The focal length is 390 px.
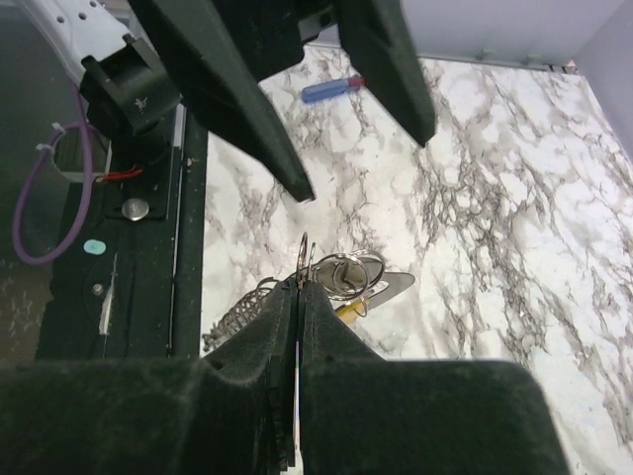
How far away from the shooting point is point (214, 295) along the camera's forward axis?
0.44 m

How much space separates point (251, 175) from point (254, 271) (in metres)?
0.14

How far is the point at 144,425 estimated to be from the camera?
30 millimetres

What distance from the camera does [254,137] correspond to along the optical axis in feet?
0.43

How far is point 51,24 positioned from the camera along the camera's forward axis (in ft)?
1.11

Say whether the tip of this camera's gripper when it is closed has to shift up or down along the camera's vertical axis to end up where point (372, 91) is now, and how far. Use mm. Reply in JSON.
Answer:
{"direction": "up", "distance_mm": 83}

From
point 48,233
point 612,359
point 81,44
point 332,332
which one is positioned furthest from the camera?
point 612,359

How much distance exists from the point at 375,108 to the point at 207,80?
0.51 metres

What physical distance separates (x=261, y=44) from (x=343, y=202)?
1.166ft

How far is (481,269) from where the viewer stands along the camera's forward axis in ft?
1.69

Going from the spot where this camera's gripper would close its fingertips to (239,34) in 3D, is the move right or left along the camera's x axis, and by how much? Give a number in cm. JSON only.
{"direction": "left", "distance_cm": 2.8}

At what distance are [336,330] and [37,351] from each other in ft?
1.35

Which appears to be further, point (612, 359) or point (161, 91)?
point (612, 359)

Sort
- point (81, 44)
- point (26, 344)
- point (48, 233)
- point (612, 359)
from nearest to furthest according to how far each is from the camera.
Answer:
point (81, 44) → point (26, 344) → point (48, 233) → point (612, 359)

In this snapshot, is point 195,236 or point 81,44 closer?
point 81,44

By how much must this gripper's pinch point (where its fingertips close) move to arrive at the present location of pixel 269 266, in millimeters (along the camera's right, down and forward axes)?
(-54, 12, 314)

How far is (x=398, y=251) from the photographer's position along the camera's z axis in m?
0.50

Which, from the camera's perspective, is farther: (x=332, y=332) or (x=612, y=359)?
(x=612, y=359)

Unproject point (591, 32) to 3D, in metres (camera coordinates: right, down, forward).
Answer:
(0.521, -0.398, 0.733)

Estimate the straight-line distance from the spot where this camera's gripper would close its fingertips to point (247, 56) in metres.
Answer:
0.11

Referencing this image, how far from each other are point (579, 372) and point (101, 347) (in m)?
0.56

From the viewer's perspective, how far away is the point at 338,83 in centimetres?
59.3

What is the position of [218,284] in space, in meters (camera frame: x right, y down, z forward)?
(-0.116, 0.050, 0.442)

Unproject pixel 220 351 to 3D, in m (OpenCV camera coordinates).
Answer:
(-0.021, 0.024, 0.082)

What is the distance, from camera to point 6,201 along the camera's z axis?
0.44 metres

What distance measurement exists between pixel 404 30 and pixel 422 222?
0.41 m

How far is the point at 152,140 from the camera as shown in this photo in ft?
1.48
